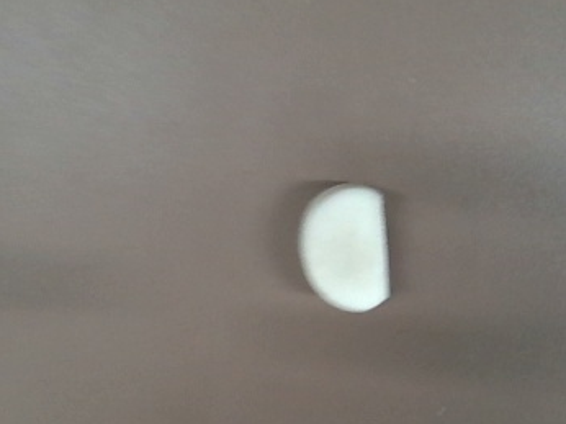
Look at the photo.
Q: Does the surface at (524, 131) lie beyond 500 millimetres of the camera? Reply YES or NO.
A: NO
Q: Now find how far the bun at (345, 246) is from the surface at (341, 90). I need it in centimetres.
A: 8.4 centimetres
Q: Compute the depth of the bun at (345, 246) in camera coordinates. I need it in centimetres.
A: 31.5 centimetres
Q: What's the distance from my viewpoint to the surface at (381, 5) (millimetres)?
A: 334 millimetres
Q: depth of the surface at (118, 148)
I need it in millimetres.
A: 343 millimetres
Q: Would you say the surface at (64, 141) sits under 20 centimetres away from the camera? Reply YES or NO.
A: NO
